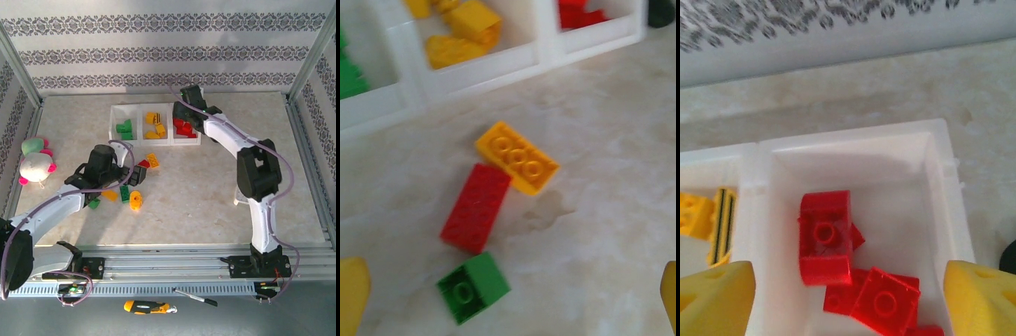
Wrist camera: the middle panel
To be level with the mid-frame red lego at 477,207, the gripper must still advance 111 mm.
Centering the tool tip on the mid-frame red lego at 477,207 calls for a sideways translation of 28 mm to the left.
